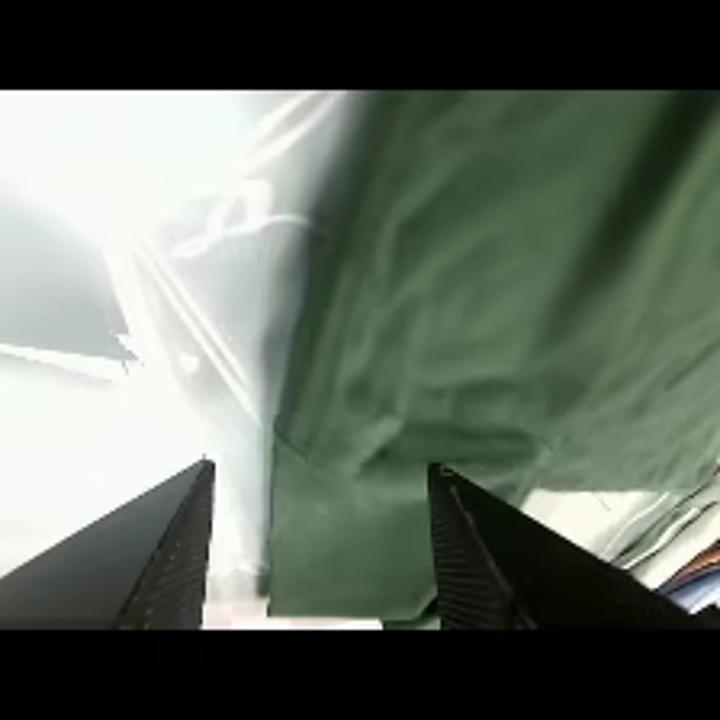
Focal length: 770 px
Q1. Of the surface at (570, 429) and the surface at (567, 188), which lies nearer to the camera?
A1. The surface at (567, 188) is in front.

Q2. What's the straight distance from the surface at (486, 461) over to the surface at (554, 348)? No need to be exact.
A2. About 7 centimeters.

Q3. quick q: the surface at (152, 371) farther from cam than the surface at (554, 348)? Answer yes or no.
A3. No

Q4. Checking: how far is the surface at (486, 461) from my camera right now? No need to be exact.
A4. That's 35 centimeters.

Q5. How far back from the lens is the surface at (576, 432)? No need to be exact.
A5. 40 centimeters, roughly.

